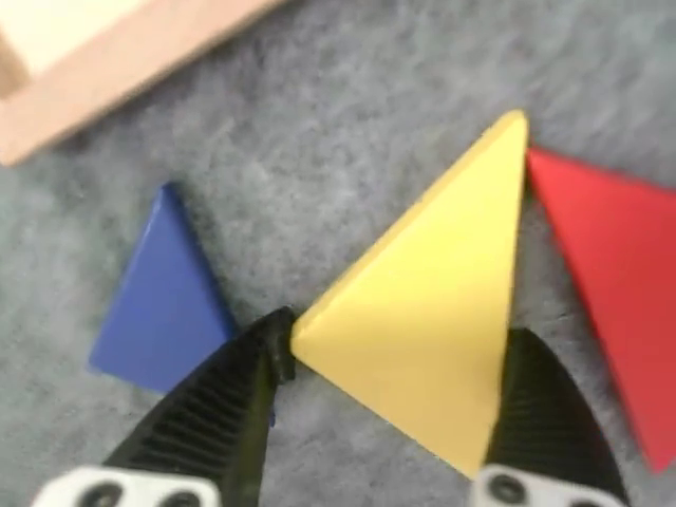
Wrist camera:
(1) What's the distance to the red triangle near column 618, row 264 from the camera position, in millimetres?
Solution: 105
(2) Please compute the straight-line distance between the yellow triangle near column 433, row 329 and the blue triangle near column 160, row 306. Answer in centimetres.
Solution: 6.5
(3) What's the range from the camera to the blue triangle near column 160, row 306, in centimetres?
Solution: 11.4
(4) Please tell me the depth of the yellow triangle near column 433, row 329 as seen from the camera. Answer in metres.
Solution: 0.113
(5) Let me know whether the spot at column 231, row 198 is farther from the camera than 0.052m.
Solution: yep
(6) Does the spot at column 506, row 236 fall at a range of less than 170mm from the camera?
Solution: yep
